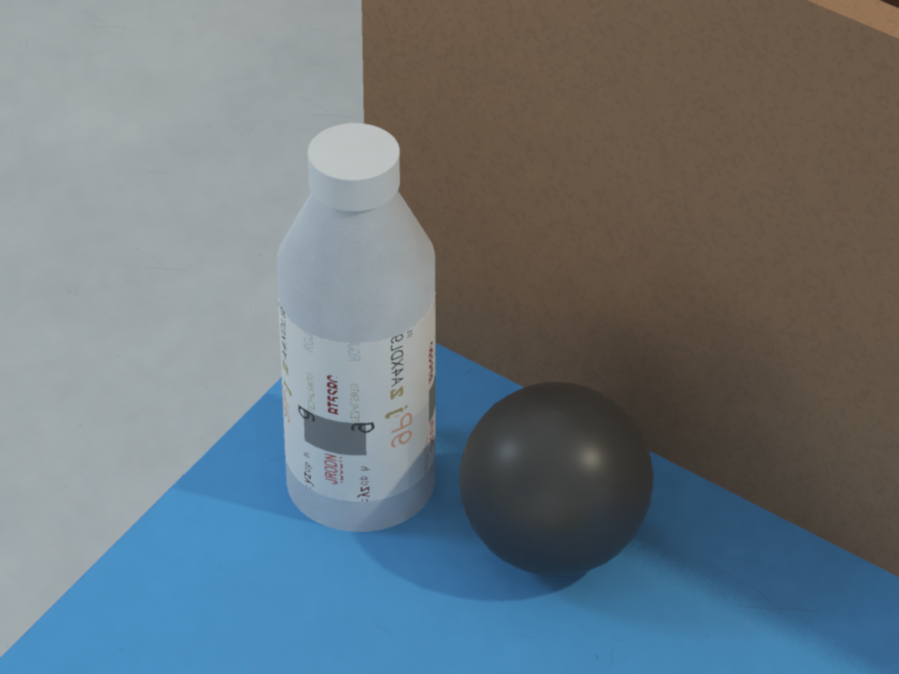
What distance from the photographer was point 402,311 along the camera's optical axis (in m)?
1.03

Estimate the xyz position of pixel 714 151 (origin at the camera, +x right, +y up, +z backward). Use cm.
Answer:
(8.7, 6.1, -102.0)

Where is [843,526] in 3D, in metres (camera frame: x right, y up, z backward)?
(0.137, -0.066, -1.083)

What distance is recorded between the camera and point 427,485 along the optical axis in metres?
1.10

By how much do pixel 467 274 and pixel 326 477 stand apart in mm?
103

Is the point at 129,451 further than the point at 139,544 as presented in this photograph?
Yes

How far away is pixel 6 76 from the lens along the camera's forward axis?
2.58 m

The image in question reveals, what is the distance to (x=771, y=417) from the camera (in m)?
1.07

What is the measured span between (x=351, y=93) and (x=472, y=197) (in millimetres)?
1462

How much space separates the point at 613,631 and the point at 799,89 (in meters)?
0.20

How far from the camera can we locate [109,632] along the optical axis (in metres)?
1.06

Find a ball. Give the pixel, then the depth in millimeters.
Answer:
[556, 478], 1034 millimeters

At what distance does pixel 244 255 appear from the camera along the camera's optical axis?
2.41 m

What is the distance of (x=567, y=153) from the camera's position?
3.495 feet

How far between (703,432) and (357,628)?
0.473ft

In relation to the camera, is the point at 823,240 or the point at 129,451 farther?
the point at 129,451

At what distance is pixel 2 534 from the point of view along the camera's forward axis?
218.0 cm
